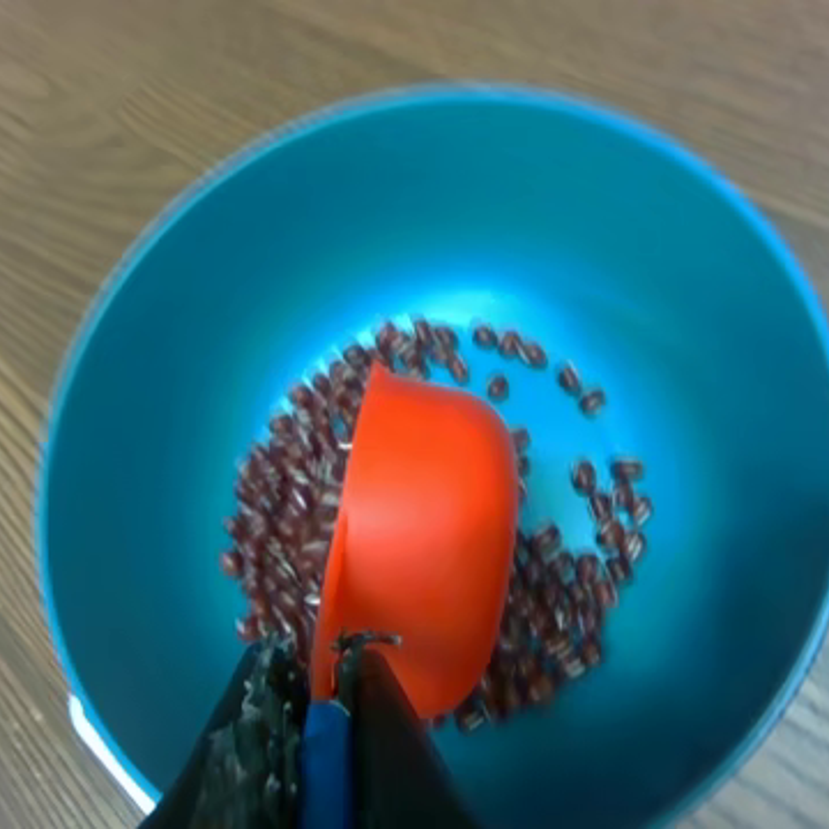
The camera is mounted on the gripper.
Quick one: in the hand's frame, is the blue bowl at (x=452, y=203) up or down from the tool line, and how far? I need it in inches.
up 1.5
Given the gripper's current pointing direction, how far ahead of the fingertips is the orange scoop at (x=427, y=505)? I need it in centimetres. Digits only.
3.1
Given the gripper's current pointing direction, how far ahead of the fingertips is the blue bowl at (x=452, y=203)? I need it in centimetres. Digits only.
13.3
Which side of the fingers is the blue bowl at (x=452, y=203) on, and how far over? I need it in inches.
right 1.2
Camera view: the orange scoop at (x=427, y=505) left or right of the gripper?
right
